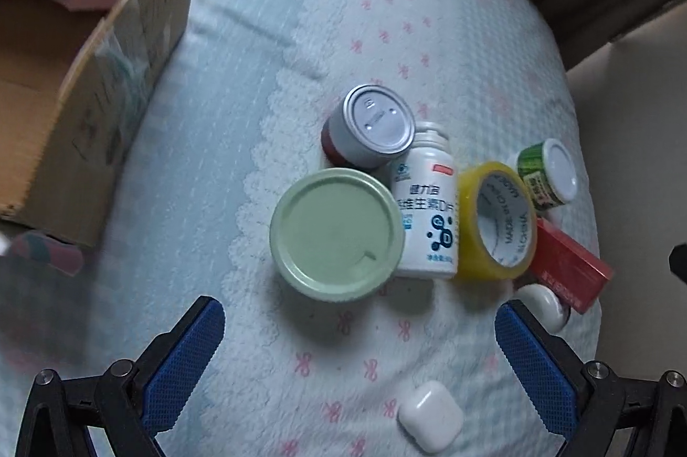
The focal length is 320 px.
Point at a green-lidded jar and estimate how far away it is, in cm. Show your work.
Position in the image: (338, 234)
Edge pixels: (268, 235), (404, 235)
Span in the image = 404 − 268 = 136 px
Real span ≈ 5.8 cm
Depth = focal length × real span ÷ span in the image = 320 × 5.8 ÷ 136 = 13.6 cm
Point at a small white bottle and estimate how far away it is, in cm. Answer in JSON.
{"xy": [545, 305], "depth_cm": 21.7}
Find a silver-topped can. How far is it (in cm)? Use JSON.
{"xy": [374, 127], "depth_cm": 17.4}
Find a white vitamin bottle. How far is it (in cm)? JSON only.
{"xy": [427, 208], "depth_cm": 17.3}
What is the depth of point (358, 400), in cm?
16.9
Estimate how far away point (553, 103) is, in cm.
37.4
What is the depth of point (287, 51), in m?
0.196
